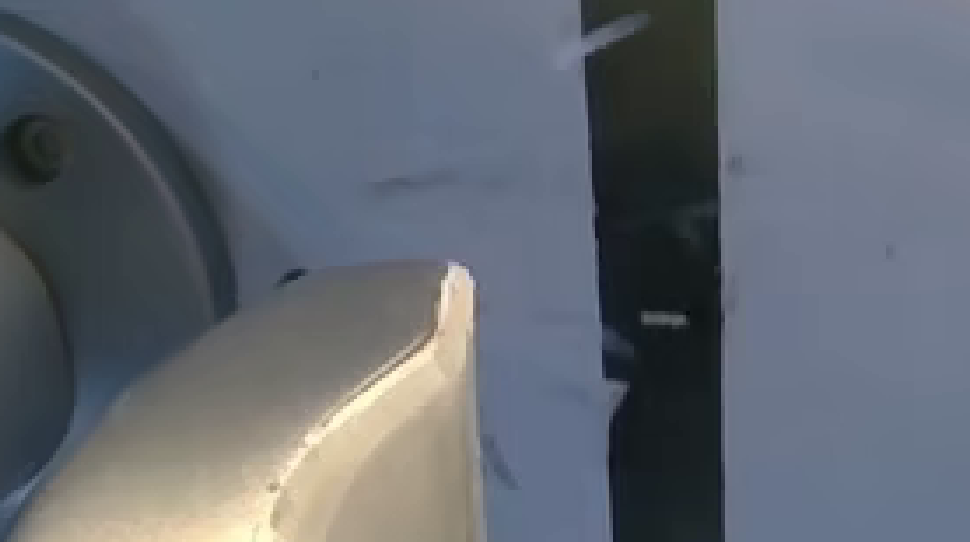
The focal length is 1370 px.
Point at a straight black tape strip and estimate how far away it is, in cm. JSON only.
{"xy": [649, 201], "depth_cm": 22.1}
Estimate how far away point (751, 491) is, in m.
0.240
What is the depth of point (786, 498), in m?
0.239
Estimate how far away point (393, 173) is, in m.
0.229
